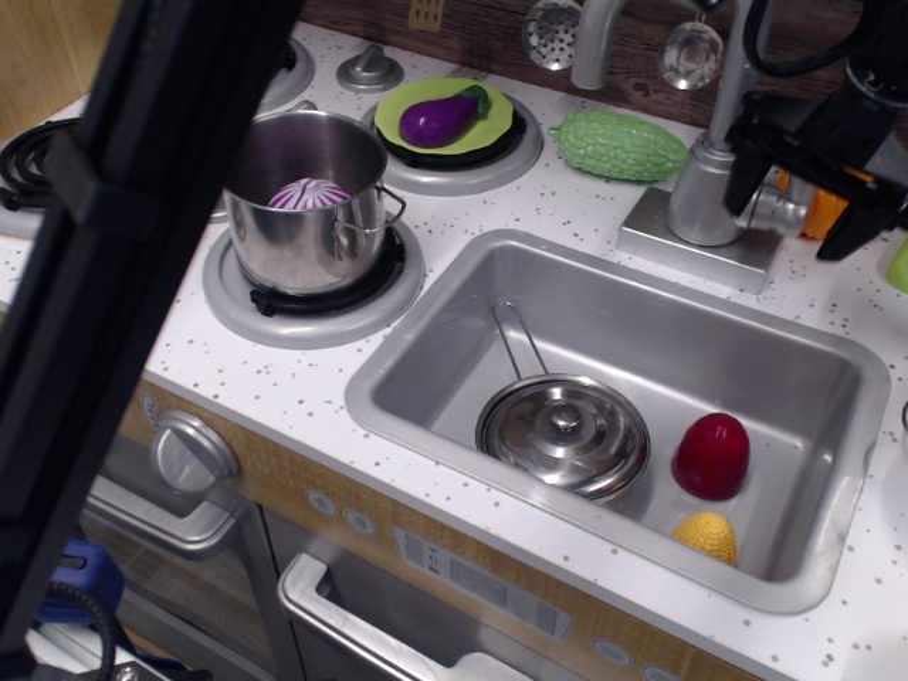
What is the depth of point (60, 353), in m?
0.158
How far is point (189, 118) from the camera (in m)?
0.149
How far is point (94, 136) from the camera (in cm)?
15.3
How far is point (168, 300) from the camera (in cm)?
16.8
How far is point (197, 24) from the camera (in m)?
0.141
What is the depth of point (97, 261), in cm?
15.3
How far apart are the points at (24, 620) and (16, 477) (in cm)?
4.3
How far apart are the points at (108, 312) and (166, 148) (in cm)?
3.3
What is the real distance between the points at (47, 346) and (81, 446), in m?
0.026
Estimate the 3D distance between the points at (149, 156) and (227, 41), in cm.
2.4
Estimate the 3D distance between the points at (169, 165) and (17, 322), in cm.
4.6
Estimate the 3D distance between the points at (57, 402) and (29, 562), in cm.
4.2
